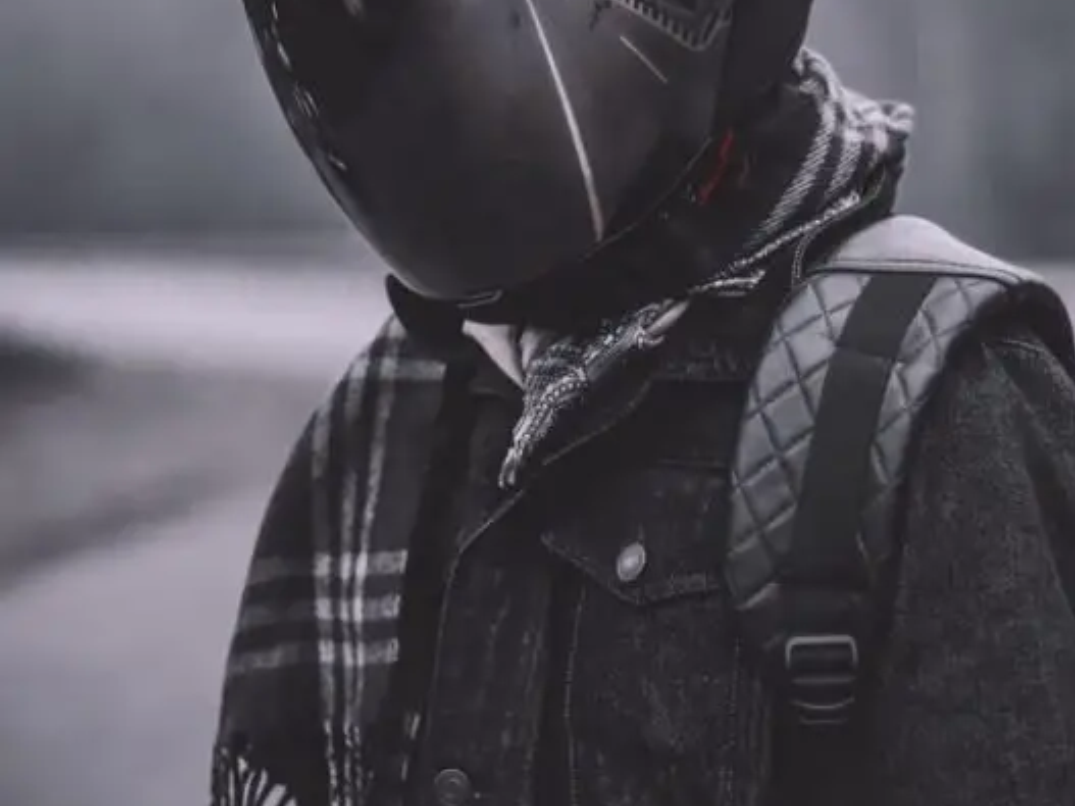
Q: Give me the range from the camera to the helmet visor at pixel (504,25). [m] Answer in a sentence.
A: The distance between the lens and the helmet visor at pixel (504,25) is 0.584 m.
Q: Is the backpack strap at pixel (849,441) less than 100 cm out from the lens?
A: yes
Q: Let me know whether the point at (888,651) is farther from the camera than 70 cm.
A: no
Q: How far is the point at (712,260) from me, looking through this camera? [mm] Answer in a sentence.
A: Looking through the camera, the point at (712,260) is about 621 mm away.
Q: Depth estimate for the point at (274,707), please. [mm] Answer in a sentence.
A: The point at (274,707) appears at a camera distance of 751 mm.
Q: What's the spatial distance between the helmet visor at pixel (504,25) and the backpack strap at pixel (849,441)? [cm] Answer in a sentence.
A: The distance of the helmet visor at pixel (504,25) from the backpack strap at pixel (849,441) is about 18.8 cm.
